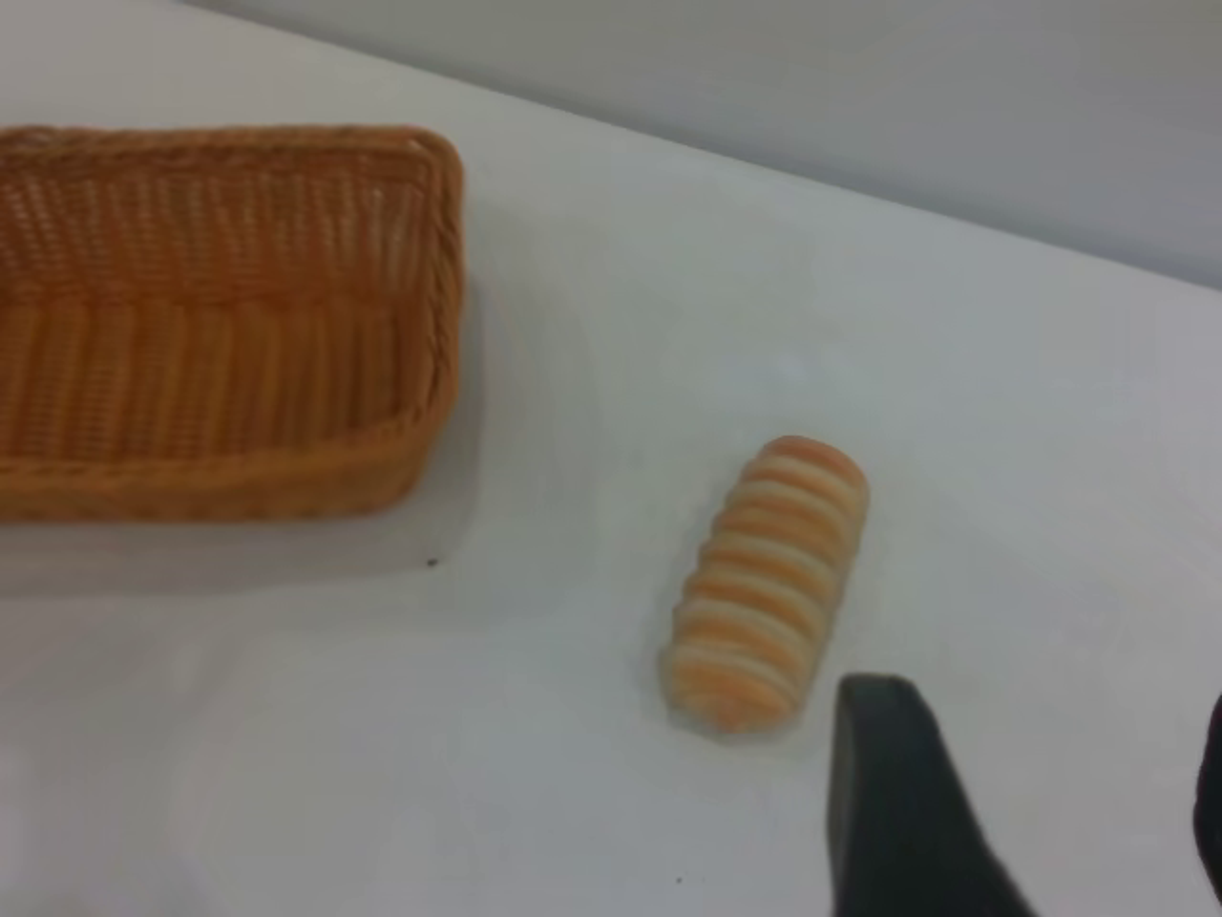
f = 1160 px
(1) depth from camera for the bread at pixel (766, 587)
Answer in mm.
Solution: 484 mm
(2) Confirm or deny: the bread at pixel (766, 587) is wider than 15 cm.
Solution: no
